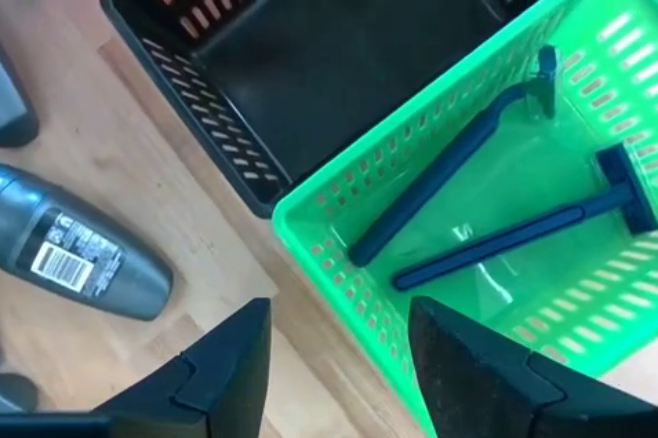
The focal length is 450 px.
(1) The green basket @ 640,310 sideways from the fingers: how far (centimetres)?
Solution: The left-right offset of the green basket @ 640,310 with respect to the end effector is 10.8 cm to the right.
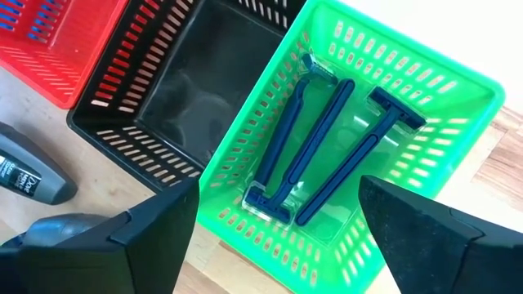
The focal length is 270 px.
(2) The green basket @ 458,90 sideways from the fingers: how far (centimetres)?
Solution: The left-right offset of the green basket @ 458,90 with respect to the end effector is 9.8 cm to the right.
